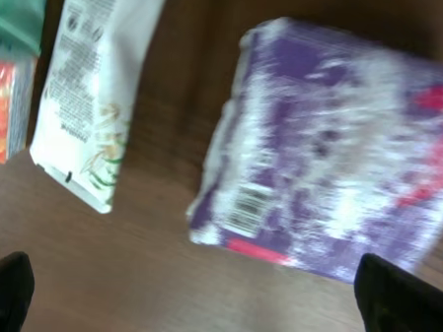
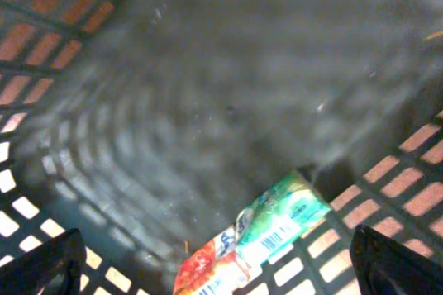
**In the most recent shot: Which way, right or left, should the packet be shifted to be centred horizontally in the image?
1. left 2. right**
1

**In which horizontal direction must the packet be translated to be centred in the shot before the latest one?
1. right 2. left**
1

